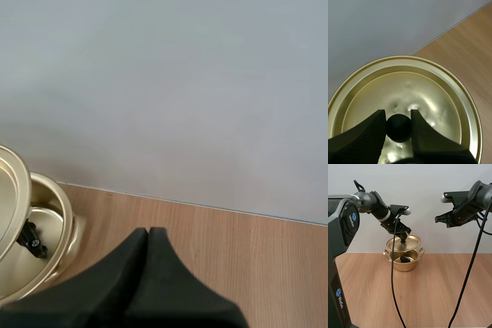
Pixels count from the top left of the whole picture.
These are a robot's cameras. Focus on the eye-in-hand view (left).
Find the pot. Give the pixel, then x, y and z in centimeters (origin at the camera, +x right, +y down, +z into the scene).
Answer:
[42, 254], at (-15.2, 11.3, 33.8)

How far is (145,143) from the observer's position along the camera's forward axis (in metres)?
0.29

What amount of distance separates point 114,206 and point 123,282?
13.21 inches

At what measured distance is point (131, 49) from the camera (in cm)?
19.5

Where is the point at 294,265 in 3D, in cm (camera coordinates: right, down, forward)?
(17.4, 13.6, 34.0)

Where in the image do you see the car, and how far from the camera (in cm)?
[31,239], 33.1 cm

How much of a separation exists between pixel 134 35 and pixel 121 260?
0.16 meters

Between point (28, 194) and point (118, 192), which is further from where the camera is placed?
point (118, 192)

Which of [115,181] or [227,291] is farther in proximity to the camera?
[115,181]

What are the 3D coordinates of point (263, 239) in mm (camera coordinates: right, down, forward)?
(139, 106, 361)

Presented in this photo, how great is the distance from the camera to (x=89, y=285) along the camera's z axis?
0.211 feet

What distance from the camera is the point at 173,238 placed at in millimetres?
368

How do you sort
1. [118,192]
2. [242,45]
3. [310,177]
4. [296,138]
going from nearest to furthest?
[242,45]
[296,138]
[310,177]
[118,192]

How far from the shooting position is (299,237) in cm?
36.0

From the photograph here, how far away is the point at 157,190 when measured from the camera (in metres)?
0.38

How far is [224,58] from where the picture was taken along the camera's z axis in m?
0.18

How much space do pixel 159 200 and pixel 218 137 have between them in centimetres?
17.4

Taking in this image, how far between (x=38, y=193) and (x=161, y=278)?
33.4 centimetres

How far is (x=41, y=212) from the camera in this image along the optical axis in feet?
1.25
